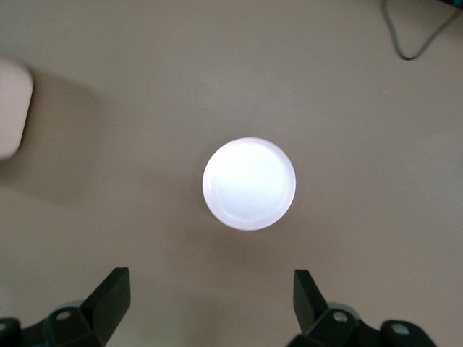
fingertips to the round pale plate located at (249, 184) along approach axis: 0.41 m.
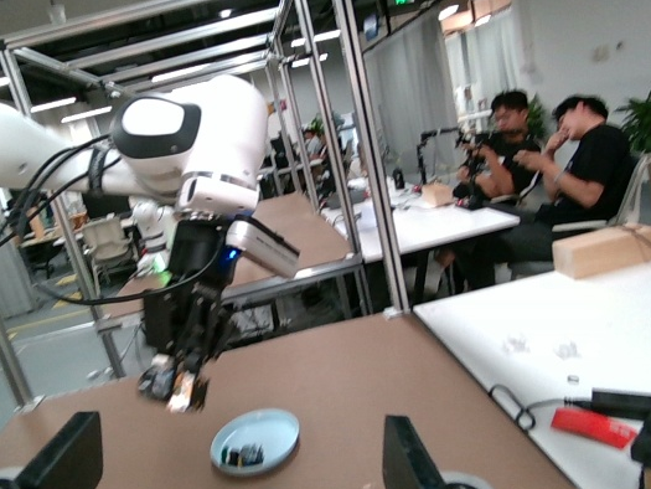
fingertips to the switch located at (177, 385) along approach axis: 0.34 m.
